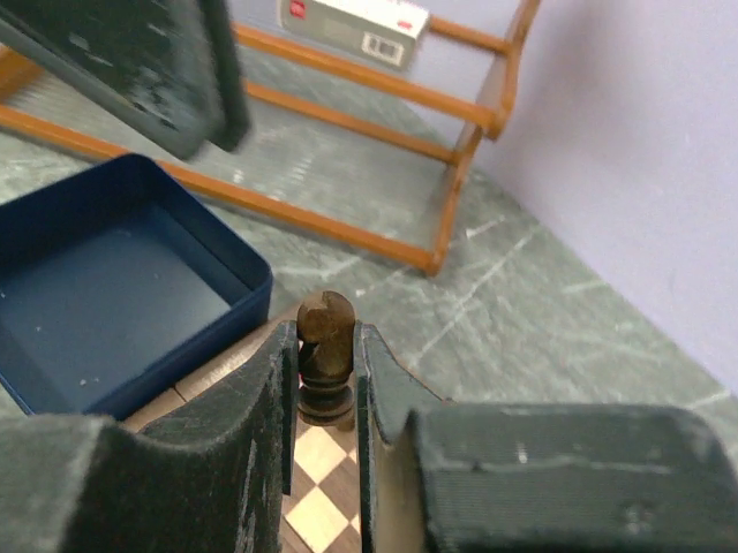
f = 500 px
- Could you estimate how far the dark brown knight at (325, 326) is from the camera? (in inches)
= 5
- Could you estimate how far pixel (156, 39) is from the camera? (in inches)
= 4
- Could you estimate how far pixel (600, 222) is from the camera? (in inches)
= 21
